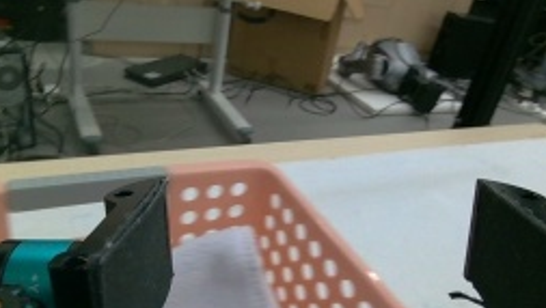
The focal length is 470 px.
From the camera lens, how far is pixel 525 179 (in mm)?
534

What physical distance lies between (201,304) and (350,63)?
2626 millimetres

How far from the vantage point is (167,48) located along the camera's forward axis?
2440mm

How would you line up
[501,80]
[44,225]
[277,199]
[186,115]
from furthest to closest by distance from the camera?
[186,115]
[501,80]
[44,225]
[277,199]

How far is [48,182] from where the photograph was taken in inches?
9.22

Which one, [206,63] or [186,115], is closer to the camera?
[186,115]

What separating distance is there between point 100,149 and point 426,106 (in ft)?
5.550

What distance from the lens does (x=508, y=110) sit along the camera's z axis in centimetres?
282.4

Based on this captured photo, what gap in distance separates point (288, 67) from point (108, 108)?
0.958m

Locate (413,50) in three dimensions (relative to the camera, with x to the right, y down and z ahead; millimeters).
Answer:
(797, -585, 2705)

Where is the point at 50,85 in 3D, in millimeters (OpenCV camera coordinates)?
(-944, -291, 2012)

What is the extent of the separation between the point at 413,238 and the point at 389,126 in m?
1.995

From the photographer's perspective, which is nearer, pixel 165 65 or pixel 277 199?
pixel 277 199

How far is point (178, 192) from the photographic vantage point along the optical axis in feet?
0.864

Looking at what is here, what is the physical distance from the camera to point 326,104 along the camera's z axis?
95.83 inches

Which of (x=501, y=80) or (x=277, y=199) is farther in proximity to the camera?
(x=501, y=80)

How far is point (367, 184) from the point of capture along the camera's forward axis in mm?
459

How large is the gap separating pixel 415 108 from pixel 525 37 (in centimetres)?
113.8

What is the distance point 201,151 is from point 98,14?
1.503 m

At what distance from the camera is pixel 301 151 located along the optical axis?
1.730 feet

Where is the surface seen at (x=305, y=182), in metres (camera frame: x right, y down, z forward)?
(0.031, 0.027, 0.444)

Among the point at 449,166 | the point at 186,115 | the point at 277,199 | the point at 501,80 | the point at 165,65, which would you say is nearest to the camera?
the point at 277,199

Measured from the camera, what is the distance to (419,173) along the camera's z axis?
50.1cm
